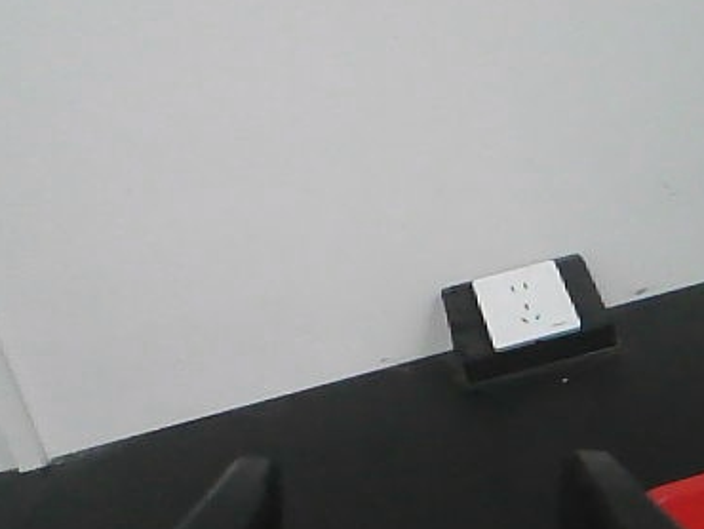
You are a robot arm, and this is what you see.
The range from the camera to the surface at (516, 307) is 88.6 centimeters.
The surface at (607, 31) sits 86.8 centimeters from the camera.
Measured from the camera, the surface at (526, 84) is 87.9 centimeters away.
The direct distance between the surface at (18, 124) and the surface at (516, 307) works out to 48.2 centimeters.
